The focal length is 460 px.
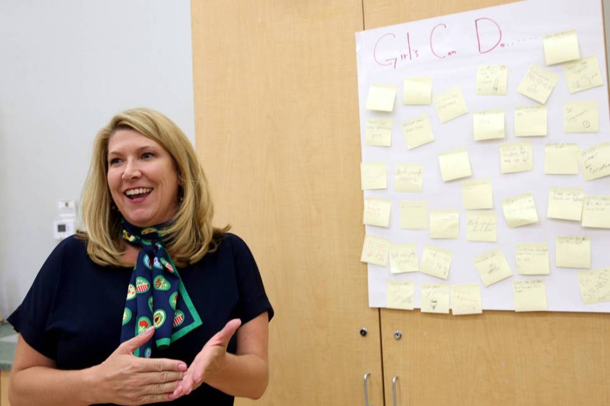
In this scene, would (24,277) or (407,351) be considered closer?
(407,351)

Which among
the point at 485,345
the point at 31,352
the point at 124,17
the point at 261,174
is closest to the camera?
the point at 31,352

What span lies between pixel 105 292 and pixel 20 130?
171cm

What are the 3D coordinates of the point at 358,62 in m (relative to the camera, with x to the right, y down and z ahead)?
(0.17, -0.46, 1.50)

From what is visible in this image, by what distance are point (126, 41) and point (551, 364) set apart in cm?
210

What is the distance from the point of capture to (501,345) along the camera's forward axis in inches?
52.6

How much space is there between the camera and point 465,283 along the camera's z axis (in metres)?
1.38

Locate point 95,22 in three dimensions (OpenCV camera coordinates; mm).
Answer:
(-998, -860, 2199)

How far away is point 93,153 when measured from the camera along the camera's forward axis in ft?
4.17

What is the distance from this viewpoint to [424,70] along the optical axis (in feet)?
4.67

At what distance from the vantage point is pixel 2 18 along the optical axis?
242 cm

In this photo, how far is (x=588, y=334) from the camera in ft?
4.13

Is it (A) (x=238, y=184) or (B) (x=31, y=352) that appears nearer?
(B) (x=31, y=352)

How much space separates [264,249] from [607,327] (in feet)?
3.42

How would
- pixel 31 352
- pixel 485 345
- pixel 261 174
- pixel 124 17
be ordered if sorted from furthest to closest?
1. pixel 124 17
2. pixel 261 174
3. pixel 485 345
4. pixel 31 352

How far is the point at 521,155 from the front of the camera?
1322 mm

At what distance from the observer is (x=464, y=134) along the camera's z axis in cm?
138

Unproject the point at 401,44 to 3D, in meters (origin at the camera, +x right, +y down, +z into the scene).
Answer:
(0.30, -0.50, 1.45)

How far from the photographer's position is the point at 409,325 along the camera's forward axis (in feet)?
4.71

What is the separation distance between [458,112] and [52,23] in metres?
2.04

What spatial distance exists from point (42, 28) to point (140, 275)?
71.7 inches

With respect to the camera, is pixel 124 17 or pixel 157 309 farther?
pixel 124 17

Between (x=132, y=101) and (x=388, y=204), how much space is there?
1339 millimetres
